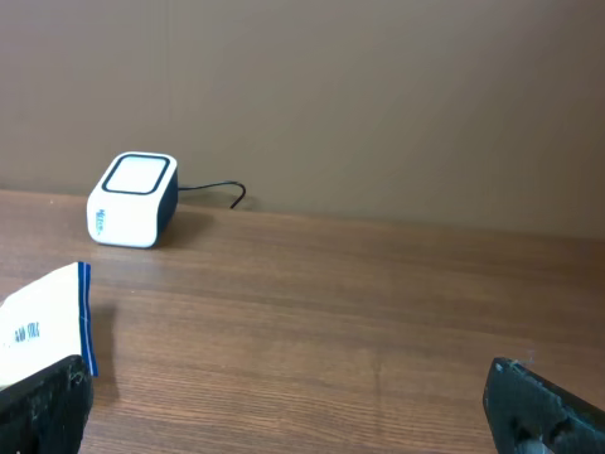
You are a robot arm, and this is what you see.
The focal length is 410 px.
Input: To back away from the printed barcode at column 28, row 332, should the gripper move toward the right or left side of the image?
[A] left
[B] right
Output: B
Input: Is the printed barcode's pixel x-coordinate less than half the image width?
[A] no
[B] yes
Output: B
